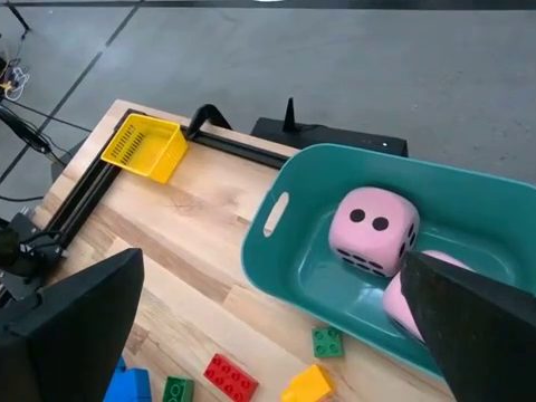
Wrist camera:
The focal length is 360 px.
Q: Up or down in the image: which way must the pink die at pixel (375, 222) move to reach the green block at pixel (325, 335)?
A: down
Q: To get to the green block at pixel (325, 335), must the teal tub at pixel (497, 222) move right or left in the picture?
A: left
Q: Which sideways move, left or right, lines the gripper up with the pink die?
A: right
